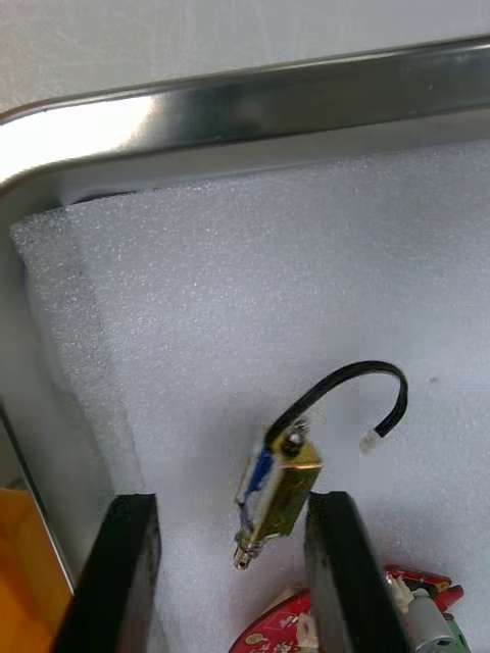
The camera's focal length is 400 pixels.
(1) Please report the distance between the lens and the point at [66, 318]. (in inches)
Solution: 4.3in
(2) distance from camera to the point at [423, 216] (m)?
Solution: 0.107m
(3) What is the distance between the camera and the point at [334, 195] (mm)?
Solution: 104mm
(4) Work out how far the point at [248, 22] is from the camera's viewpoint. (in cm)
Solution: 9.4cm
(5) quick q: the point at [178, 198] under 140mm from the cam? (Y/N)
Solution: Y
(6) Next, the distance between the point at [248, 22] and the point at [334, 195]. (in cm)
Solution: 4.6cm
